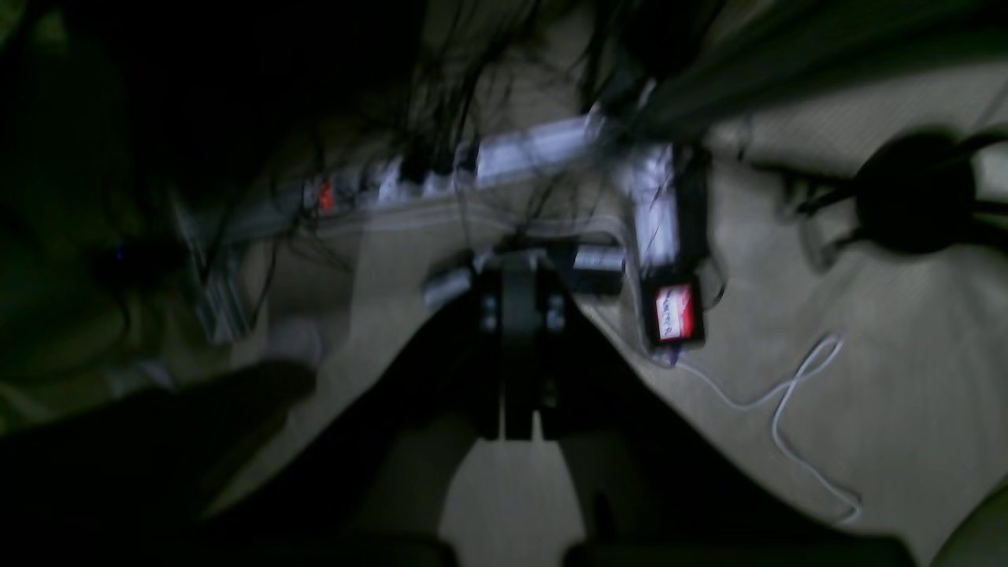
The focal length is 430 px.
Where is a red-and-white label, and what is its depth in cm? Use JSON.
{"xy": [673, 302], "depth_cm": 69.5}
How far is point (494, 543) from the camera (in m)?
0.936
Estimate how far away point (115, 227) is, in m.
0.749
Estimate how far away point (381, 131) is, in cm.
73.2
